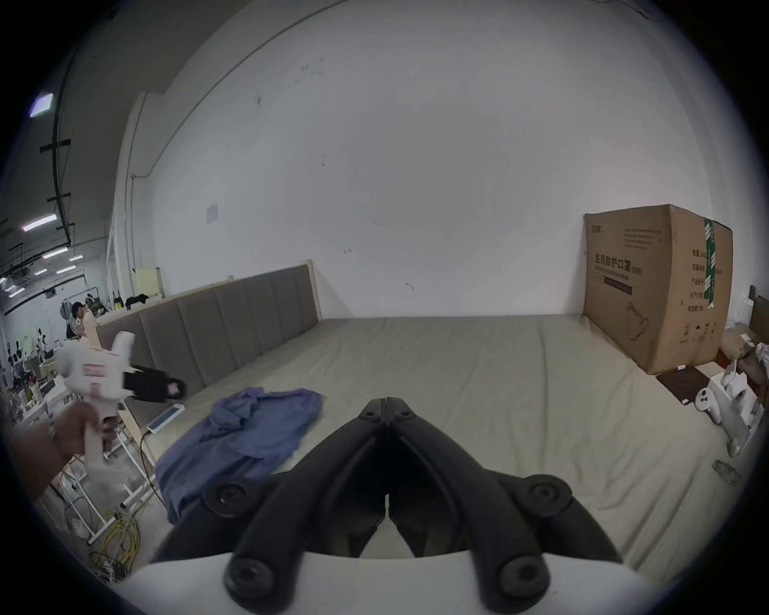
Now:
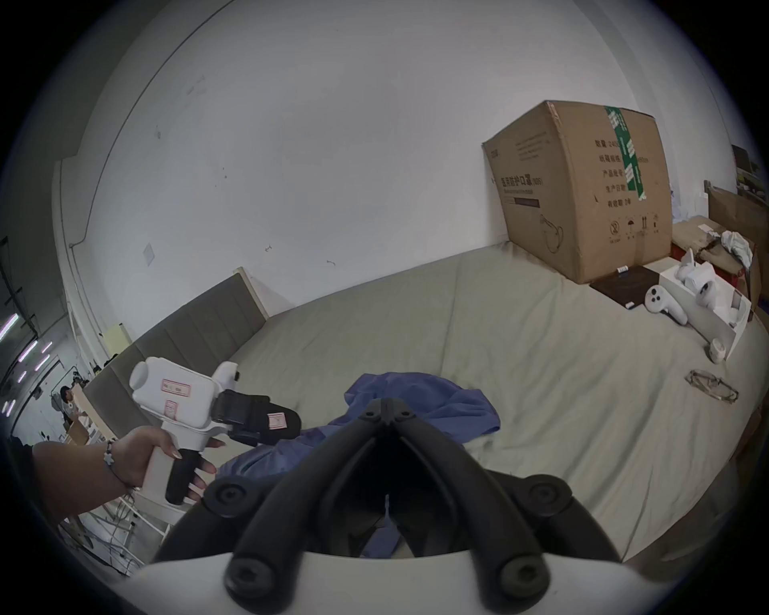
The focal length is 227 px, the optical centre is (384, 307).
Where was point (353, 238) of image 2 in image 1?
[441, 268]
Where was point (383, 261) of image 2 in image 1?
[462, 301]
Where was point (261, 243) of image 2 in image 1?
[341, 242]
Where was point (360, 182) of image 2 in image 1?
[464, 216]
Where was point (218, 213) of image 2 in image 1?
[303, 197]
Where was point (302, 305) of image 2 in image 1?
[364, 319]
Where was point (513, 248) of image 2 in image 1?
[589, 323]
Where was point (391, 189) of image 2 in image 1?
[492, 232]
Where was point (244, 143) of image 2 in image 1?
[352, 135]
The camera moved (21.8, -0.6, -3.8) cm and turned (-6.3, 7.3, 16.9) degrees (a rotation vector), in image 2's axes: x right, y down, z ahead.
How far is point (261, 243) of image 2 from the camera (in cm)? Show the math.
Match in image 1: (341, 242)
Lens distortion: too large to triangulate
Estimated depth ~ 117.8 cm
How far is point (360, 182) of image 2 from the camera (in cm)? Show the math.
Match in image 1: (464, 216)
Lens distortion: too large to triangulate
Estimated depth ~ 98.7 cm
